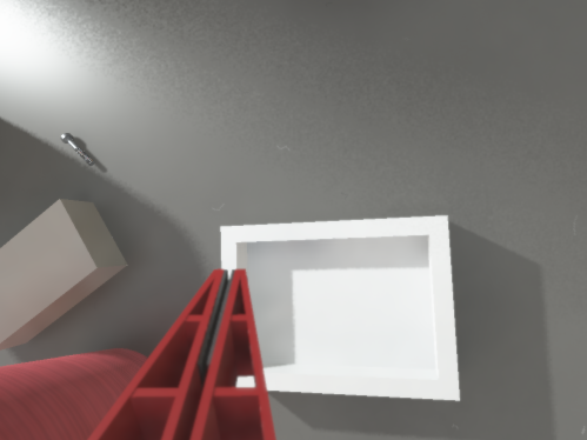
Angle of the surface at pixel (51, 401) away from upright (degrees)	8°
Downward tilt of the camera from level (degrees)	74°
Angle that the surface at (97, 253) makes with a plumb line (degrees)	1°
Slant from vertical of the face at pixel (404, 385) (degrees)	89°
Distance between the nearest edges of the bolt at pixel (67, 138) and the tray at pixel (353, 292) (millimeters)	86 mm
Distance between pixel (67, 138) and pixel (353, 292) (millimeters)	166 mm
